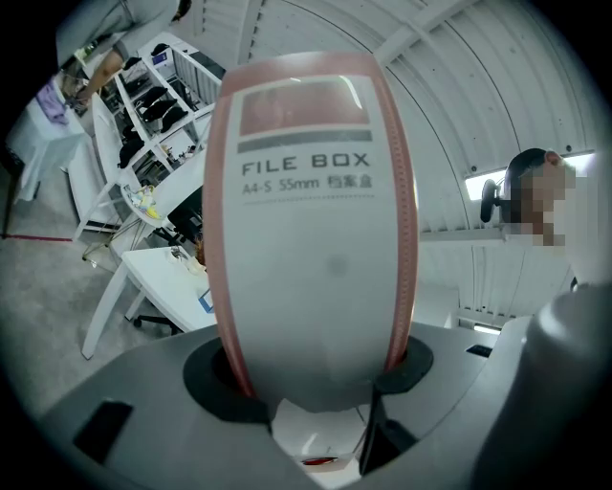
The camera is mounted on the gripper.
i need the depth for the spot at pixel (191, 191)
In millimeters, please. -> About 1258 mm
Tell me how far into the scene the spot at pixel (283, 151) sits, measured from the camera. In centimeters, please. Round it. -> About 4 cm
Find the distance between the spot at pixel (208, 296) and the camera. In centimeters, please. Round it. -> About 56 cm
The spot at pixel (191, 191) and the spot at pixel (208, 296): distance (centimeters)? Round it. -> About 133 cm
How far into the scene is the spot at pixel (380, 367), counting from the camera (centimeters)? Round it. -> About 5 cm
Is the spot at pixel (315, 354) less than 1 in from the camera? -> Nope
